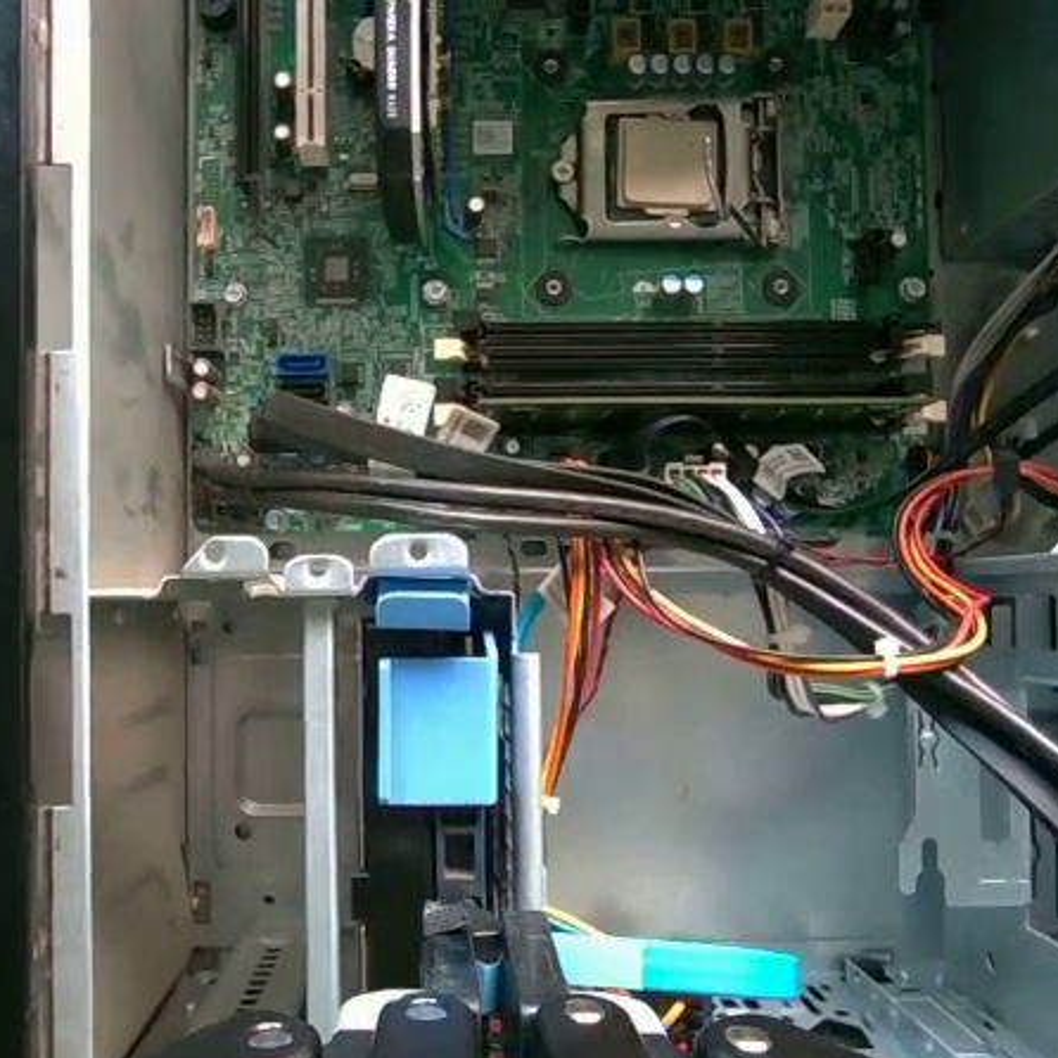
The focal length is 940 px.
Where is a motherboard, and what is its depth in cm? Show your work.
Position in the image: (525, 226)
Edge pixels: (195, 252), (928, 252)
Apparent span = 928 − 195 = 733 px
True span ≈ 24.3 cm
Distance from the camera = focal length × true span ÷ apparent span = 940 × 24.3 ÷ 733 = 31.2 cm
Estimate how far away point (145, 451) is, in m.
0.264
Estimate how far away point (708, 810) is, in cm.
32.2
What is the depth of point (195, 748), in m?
0.319
